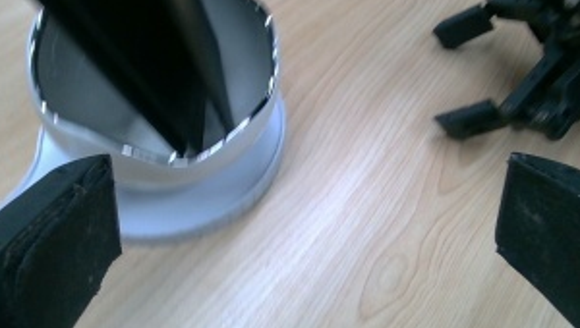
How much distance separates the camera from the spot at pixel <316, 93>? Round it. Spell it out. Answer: thirty-two centimetres
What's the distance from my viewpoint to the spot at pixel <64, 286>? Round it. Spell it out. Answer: seven centimetres
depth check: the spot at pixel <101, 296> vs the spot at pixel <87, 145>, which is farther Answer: the spot at pixel <101, 296>
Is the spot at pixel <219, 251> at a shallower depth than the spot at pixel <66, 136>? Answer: no
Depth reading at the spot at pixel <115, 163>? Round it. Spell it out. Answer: nineteen centimetres
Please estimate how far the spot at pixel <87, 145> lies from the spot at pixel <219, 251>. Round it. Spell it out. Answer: ten centimetres
